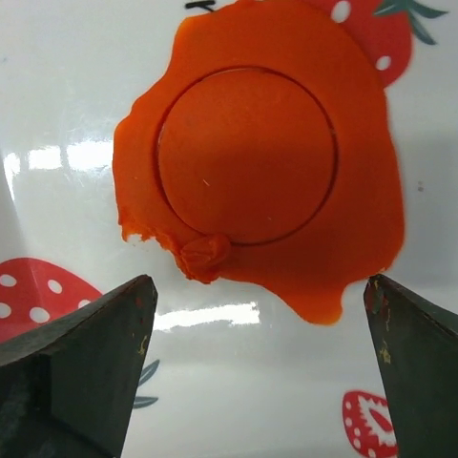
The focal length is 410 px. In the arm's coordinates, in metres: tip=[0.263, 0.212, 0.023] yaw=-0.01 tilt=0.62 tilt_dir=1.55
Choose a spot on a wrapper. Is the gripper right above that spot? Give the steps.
Wrapper: at (246, 157)
Where the gripper would land: (259, 267)
Error right in the picture ≈ -0.004 m
Error up in the picture ≈ 0.044 m
Picture right, in the arm's axes = (cos(yaw), sin(yaw)) = (cos(-0.01), sin(-0.01)) = (1.000, -0.010)
Picture up, in the arm's axes = (-sin(yaw), cos(yaw)) = (0.010, 1.000)
Move = error right * picture right + error up * picture up = -0.004 * (1.000, -0.010) + 0.044 * (0.010, 1.000) = (-0.004, 0.044) m
New position = tip + move = (0.263, 0.212) + (-0.004, 0.044) = (0.259, 0.256) m
Length of the move = sqrt((-0.004)^2 + 0.044^2) = 0.044 m
Lined up (within 0.02 m)? 0.044 >= 0.02, so no
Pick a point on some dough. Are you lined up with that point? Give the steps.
Dough: at (369, 219)
Where the gripper would land: (259, 267)
Error right in the picture ≈ 0.044 m
Error up in the picture ≈ 0.019 m
Picture right, in the arm's axes = (cos(yaw), sin(yaw)) = (cos(-0.01), sin(-0.01)) = (1.000, -0.010)
Picture up, in the arm's axes = (-sin(yaw), cos(yaw)) = (0.010, 1.000)
Move = error right * picture right + error up * picture up = 0.044 * (1.000, -0.010) + 0.019 * (0.010, 1.000) = (0.044, 0.019) m
New position = tip + move = (0.263, 0.212) + (0.044, 0.019) = (0.307, 0.231) m
Length of the move = sqrt(0.044^2 + 0.019^2) = 0.048 m
Lined up (within 0.02 m)? 0.048 >= 0.02, so no
